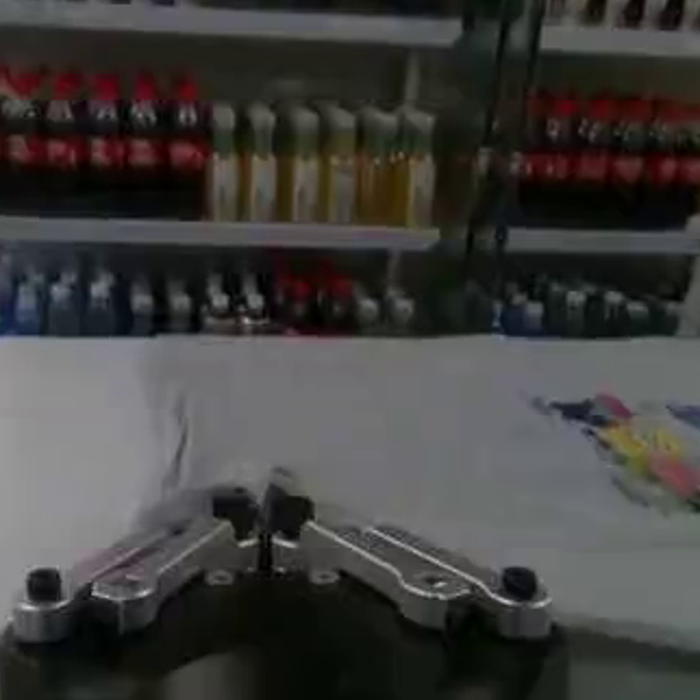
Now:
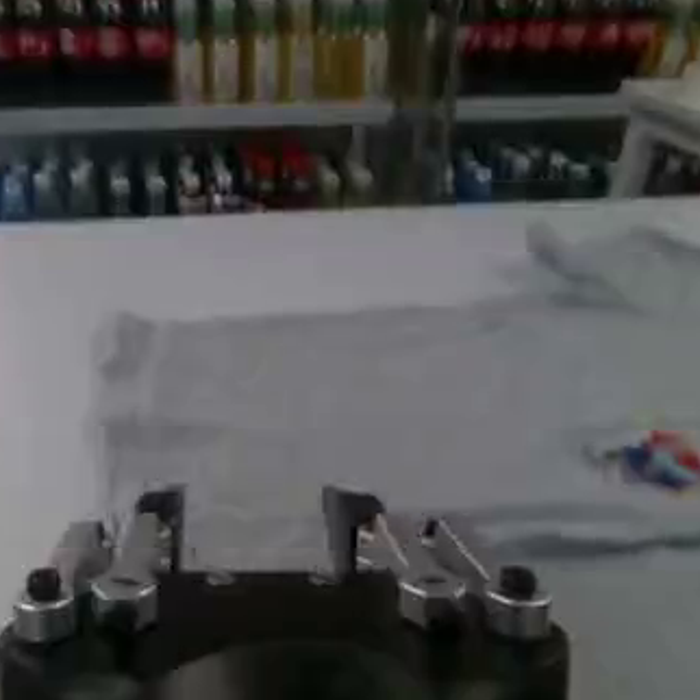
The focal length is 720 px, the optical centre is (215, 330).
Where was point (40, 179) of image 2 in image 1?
[57, 291]
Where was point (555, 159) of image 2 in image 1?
[611, 297]
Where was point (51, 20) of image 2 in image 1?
[82, 128]
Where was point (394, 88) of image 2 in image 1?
[440, 214]
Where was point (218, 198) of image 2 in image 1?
[247, 321]
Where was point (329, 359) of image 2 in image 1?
[449, 545]
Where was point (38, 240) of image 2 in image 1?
[48, 355]
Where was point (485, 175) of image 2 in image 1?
[537, 309]
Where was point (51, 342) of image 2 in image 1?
[53, 497]
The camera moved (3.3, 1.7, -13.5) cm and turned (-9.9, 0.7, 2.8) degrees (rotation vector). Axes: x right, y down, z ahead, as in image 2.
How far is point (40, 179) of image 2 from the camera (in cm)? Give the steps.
Same point in image 1: (57, 291)
Lens distortion: small
Without the rotation = (57, 291) rotated by (9.9, -0.7, -2.8) degrees = (39, 172)
Disparity in y = 172 − 179 = -7 px, too small to triangulate
Depth ≈ 141.9 cm
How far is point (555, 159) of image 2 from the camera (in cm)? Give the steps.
Same point in image 1: (611, 297)
Lens distortion: small
Without the rotation = (611, 297) rotated by (9.9, -0.7, -2.8) degrees = (604, 151)
Disparity in x = 604 − 555 = 49 px
Pixels from centre = 604 − 215 = 389 px
Depth = (focal length × move right − pixels from centre × move ahead) ÷ disparity = (720 × 3.3 − 389 × (-13.5)) ÷ 49 = (2376 − (-5251.5)) ÷ 49 = 7627.5 ÷ 49 = 155.7 cm
